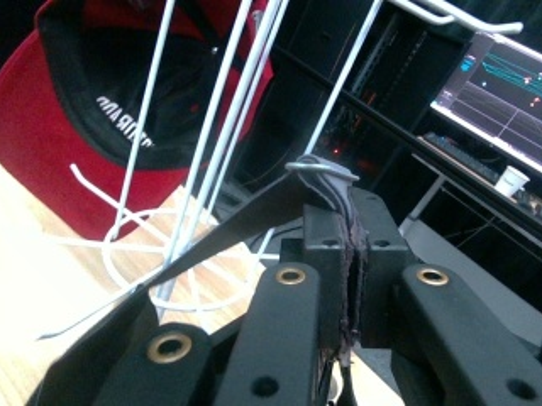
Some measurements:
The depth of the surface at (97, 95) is 14.1 in.
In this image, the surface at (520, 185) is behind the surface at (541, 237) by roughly 9.3 in.
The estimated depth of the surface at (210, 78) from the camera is 15.2 in.
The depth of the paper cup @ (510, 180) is 44.4 in.
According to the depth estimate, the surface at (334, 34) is 57.6 in from the camera.
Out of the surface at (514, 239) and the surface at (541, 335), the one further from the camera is the surface at (514, 239).
